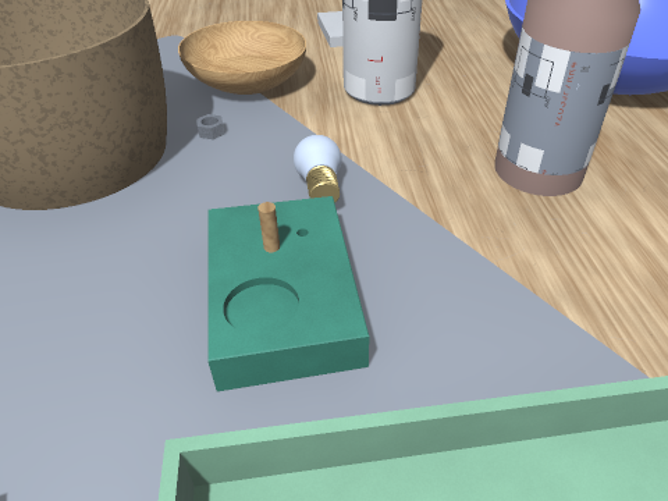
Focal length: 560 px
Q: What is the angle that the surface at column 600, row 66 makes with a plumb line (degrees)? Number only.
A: 0
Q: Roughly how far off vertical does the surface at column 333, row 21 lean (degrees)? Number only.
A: 90
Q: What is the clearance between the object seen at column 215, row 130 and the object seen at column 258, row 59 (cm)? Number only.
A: 2.6
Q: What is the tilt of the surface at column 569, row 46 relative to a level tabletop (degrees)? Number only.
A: 89
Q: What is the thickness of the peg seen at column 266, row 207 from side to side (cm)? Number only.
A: 0.7
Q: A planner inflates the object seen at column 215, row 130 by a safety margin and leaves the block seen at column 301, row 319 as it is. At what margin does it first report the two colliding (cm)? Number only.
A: 9.9
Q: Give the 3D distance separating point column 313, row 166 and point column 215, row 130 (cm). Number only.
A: 9.3
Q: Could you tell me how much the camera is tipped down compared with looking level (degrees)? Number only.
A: 43
